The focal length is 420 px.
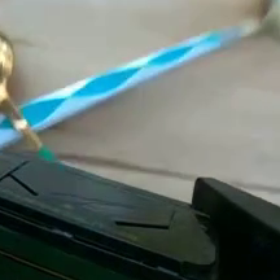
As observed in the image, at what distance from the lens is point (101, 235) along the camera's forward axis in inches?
3.15

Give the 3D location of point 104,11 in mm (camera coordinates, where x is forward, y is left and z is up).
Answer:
(208, 18, 63)

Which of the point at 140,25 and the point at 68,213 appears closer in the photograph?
the point at 68,213

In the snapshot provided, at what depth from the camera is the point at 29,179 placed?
9.6cm

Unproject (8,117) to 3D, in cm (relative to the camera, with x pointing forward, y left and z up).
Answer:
(17.9, 5.8, 1.0)

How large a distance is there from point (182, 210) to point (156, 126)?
0.09 m

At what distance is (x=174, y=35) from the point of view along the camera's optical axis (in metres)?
0.20

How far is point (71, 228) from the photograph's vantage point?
8.1 cm

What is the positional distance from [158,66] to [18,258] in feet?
0.40

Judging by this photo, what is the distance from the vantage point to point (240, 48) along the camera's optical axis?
204mm

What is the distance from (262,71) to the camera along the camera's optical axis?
0.20 meters

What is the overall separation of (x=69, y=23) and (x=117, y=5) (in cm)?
2.5

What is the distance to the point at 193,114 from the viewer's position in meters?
0.20

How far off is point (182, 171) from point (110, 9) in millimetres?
86

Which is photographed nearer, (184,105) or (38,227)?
(38,227)

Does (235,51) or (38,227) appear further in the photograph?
(235,51)

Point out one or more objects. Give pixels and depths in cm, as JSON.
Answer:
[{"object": "dark green rectangular spice tin", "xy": [70, 271], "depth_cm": 8.1}, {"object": "blue-striped spoon", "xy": [199, 42], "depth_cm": 19.0}]

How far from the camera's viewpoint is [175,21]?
0.21 meters
